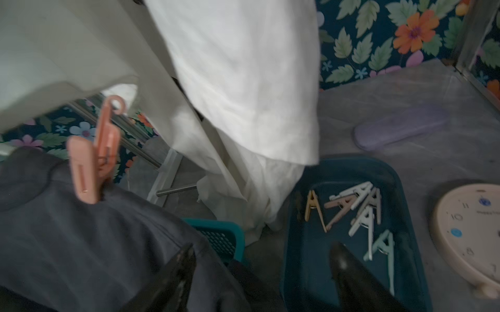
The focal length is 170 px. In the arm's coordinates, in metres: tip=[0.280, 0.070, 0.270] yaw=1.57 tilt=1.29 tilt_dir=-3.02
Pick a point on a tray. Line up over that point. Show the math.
Tray: pixel (305, 256)
Where the gripper would land: (326, 311)
Offset right in the picture ≈ -0.017 m
Offset up in the picture ≈ 0.069 m
Picture right, in the arm's axes = (cos(yaw), sin(yaw)) = (cos(1.57), sin(1.57)) = (0.001, 1.000)
Picture up, in the arm's axes = (-sin(yaw), cos(yaw)) = (-1.000, 0.001)
Move = offset right · picture right + offset up · picture up = -0.017 · (0.001, 1.000) + 0.069 · (-1.000, 0.001) = (-0.069, -0.017) m
New position = tip + move = (0.280, 0.070) + (-0.069, -0.017) = (0.211, 0.053) m
Distance to move = √((-0.069)² + (-0.017)²) = 0.071 m
Already lined up (within 0.02 m)? 0.071 ≥ 0.02, so no
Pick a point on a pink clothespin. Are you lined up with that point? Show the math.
Pink clothespin: pixel (91, 161)
Where the gripper would land: (326, 311)
Offset right in the picture ≈ -0.104 m
Offset up in the picture ≈ 0.051 m
Picture right, in the arm's axes = (cos(yaw), sin(yaw)) = (cos(1.57), sin(1.57)) = (0.001, 1.000)
Picture up, in the arm's axes = (-sin(yaw), cos(yaw)) = (-1.000, 0.001)
Move = offset right · picture right + offset up · picture up = -0.104 · (0.001, 1.000) + 0.051 · (-1.000, 0.001) = (-0.051, -0.104) m
New position = tip + move = (0.280, 0.070) + (-0.051, -0.104) = (0.229, -0.034) m
Distance to move = √((-0.051)² + (-0.104)²) = 0.116 m
Lined up (within 0.02 m)? 0.116 ≥ 0.02, so no
